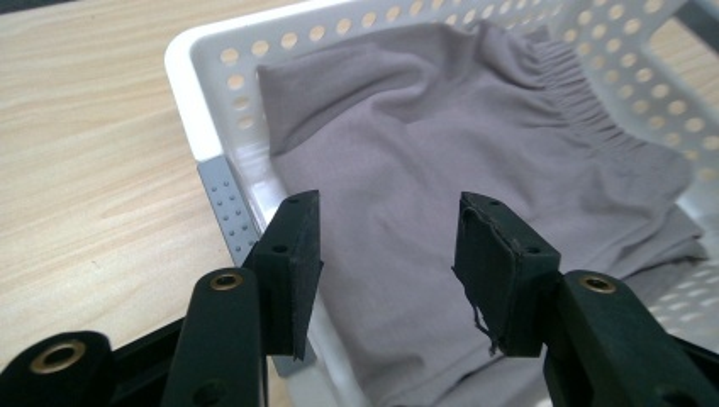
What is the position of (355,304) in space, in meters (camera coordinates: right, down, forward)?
(-0.001, 0.051, 0.183)

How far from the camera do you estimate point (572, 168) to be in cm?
23.2

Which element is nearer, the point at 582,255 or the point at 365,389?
the point at 365,389

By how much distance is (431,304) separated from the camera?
0.189m

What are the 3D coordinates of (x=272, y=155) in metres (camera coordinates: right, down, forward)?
(-0.051, -0.028, 0.220)

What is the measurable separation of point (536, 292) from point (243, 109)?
0.173m

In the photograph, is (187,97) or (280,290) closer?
(280,290)

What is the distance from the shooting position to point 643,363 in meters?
0.052

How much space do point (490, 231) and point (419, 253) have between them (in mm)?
117

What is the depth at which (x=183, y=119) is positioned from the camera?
13.7 centimetres

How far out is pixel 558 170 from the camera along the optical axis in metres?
0.231

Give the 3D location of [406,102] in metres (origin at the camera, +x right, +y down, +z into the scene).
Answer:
(0.030, -0.062, 0.226)

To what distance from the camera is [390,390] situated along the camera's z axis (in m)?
0.172

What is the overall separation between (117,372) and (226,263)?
0.142 meters

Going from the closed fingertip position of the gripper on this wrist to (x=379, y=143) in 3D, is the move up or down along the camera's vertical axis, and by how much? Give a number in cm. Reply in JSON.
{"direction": "up", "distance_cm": 4.1}

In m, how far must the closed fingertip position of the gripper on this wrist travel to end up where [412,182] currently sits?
0.108

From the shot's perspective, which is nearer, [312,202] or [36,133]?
[312,202]

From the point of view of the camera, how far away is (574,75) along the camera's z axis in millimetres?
257

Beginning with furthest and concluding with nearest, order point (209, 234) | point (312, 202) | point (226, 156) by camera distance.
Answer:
1. point (209, 234)
2. point (226, 156)
3. point (312, 202)

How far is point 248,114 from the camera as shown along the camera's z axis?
0.668 ft

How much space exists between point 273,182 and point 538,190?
0.531 feet

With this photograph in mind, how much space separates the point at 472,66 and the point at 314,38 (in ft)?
0.374

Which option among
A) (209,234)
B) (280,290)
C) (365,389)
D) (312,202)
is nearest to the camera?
(280,290)

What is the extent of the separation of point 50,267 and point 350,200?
0.158 meters

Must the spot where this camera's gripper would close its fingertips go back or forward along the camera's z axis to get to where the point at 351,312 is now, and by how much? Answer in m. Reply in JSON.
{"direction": "forward", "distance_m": 0.069}

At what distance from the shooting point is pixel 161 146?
0.737 feet

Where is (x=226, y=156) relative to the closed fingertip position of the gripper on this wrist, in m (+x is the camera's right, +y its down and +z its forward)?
(-0.059, -0.024, 0.022)
